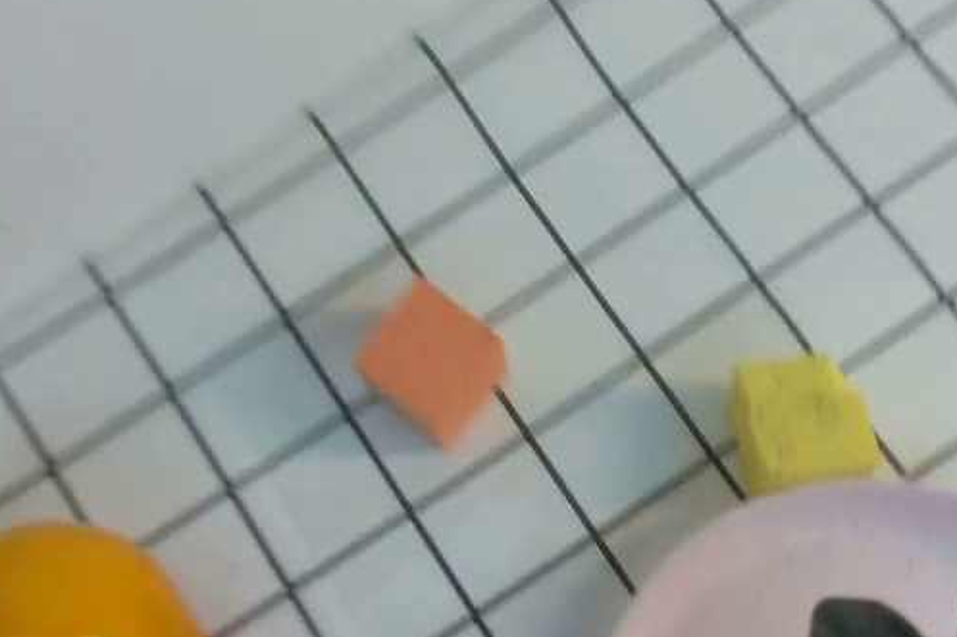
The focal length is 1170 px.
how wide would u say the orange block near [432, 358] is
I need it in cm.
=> 4.5 centimeters.
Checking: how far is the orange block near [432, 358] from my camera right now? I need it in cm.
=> 39.8 centimeters.
